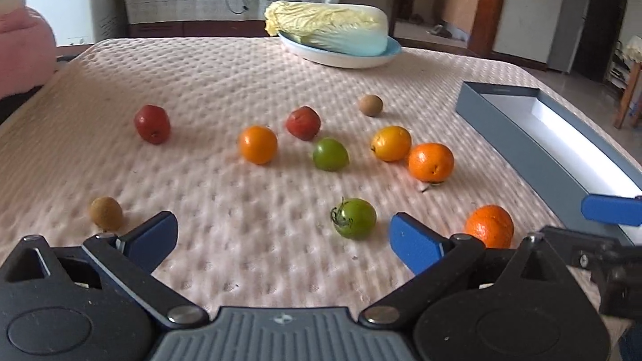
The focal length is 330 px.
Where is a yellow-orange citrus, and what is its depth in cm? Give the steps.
Location: (391, 142)
Endpoints: (390, 163), (392, 124)
Apparent size = sqrt((392 - 390)^2 + (163 - 124)^2) = 39 px
Actual size: about 3.4 cm
Depth = focal length * actual size / apparent size = 330 * 3.4 / 39 = 28.8 cm
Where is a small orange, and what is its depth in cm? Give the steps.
Location: (257, 145)
Endpoints: (237, 145), (277, 145)
Apparent size = 277 - 237 = 40 px
Actual size: about 3.3 cm
Depth = focal length * actual size / apparent size = 330 * 3.3 / 40 = 27.2 cm
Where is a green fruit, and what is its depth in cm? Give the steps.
Location: (331, 153)
Endpoints: (312, 154), (348, 154)
Apparent size = 348 - 312 = 36 px
Actual size: about 3.0 cm
Depth = focal length * actual size / apparent size = 330 * 3.0 / 36 = 27.5 cm
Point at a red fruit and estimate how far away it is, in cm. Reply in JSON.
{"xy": [153, 124], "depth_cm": 27.6}
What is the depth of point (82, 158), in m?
0.25
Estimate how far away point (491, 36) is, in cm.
230.6
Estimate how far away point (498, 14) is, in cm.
219.7
